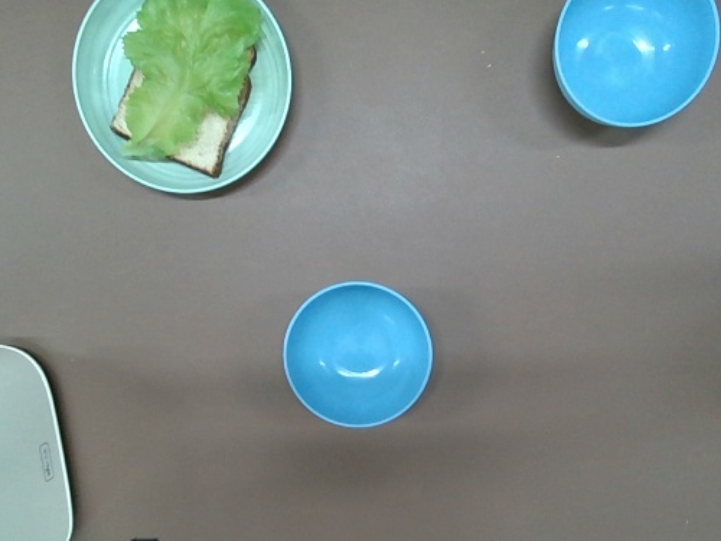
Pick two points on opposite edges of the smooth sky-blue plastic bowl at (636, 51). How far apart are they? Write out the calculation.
Real size: about 13.1 cm
Opposite edges: (554, 58), (715, 58)
Size in pixels = 715 - 554 = 161 px
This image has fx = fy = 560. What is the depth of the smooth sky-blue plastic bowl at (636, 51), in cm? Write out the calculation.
Distance = focal length * real size / size in pixels = 560 * 13.1 / 161 = 45.6 cm
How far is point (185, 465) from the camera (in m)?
0.59
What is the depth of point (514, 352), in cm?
55.6
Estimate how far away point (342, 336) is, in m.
0.54
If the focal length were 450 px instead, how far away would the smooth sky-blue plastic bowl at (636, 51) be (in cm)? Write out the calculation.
Distance = focal length * real size / size in pixels = 450 * 13.1 / 161 = 36.6 cm
